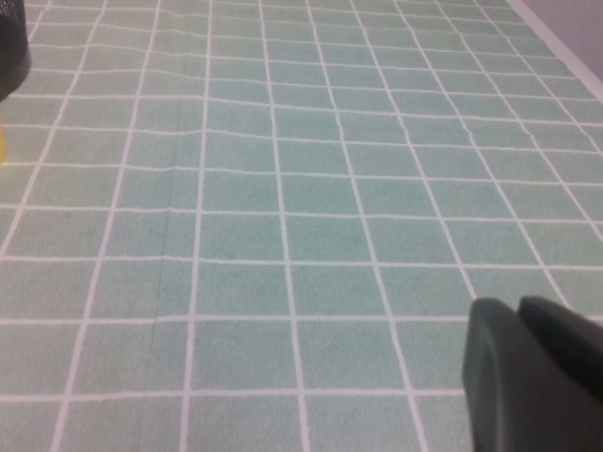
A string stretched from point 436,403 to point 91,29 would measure 17.7 inches.
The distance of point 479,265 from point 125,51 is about 13.8 inches.
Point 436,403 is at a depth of 10.3 inches.
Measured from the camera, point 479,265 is 13.1 inches away.
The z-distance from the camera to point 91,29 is 20.6 inches.
